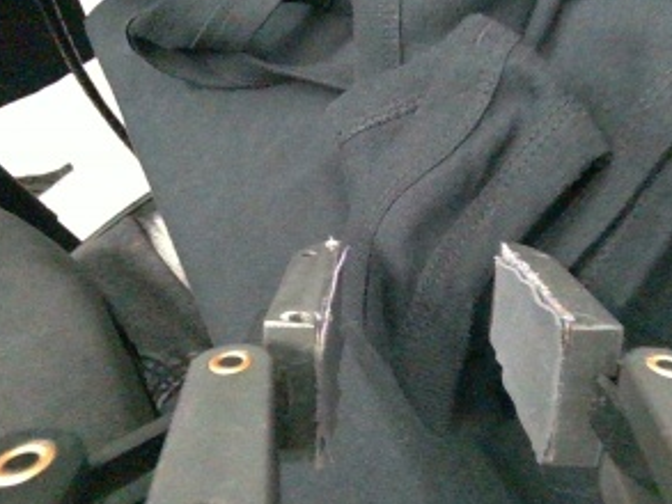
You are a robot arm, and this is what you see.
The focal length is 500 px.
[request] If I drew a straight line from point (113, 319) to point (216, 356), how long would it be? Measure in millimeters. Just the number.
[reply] 219
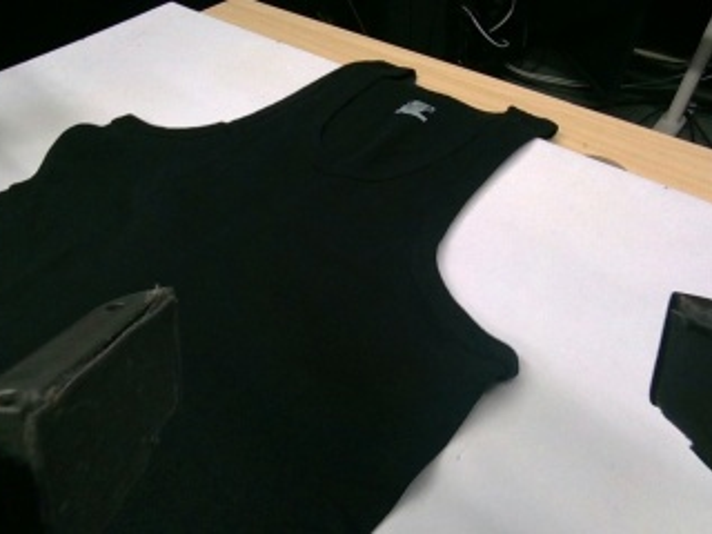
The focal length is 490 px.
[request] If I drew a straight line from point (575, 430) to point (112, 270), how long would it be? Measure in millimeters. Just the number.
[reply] 280
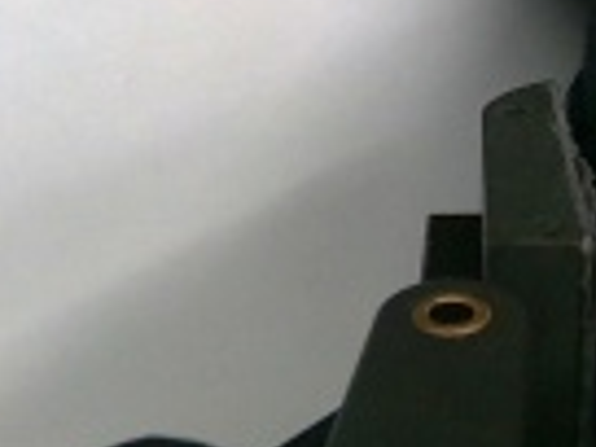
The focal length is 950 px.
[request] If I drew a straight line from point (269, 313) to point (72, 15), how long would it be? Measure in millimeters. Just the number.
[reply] 75
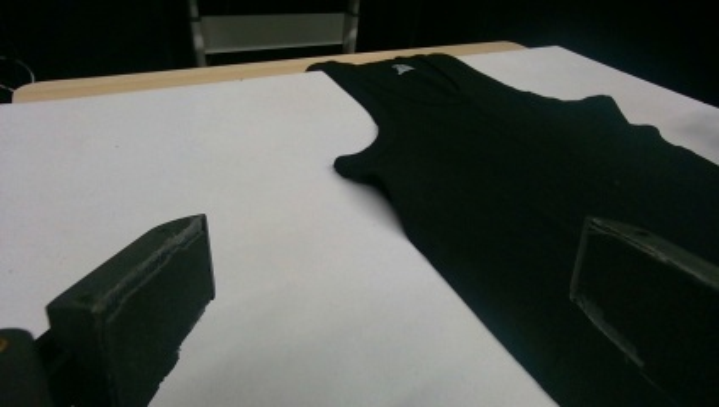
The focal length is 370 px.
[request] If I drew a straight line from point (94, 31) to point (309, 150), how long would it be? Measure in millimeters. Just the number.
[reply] 1331
